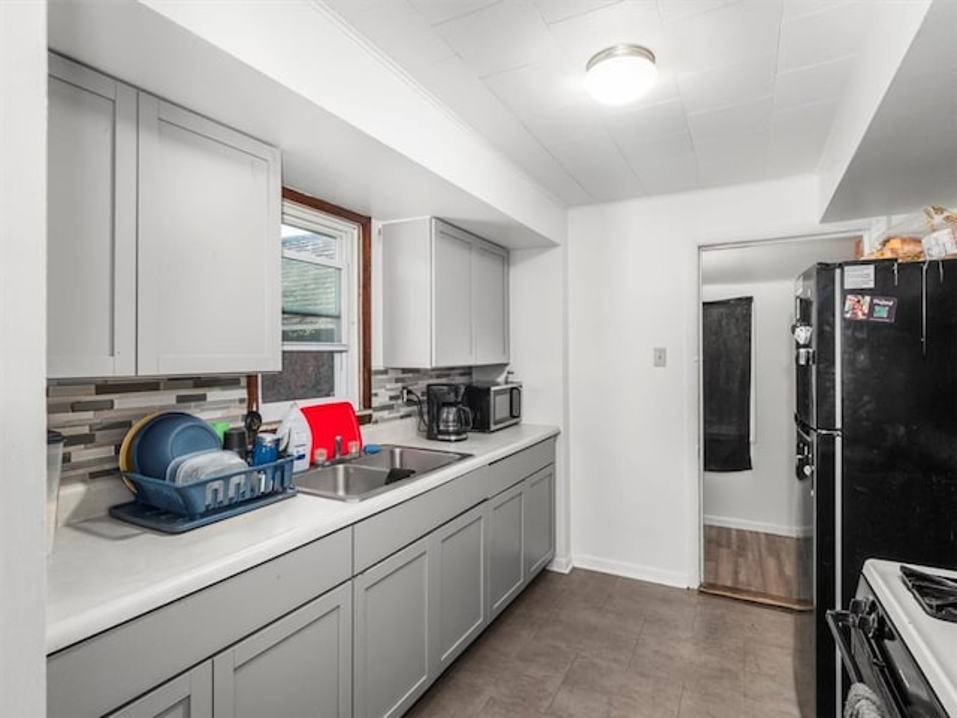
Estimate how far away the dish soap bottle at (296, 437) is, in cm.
202.3
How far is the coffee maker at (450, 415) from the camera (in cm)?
271.9
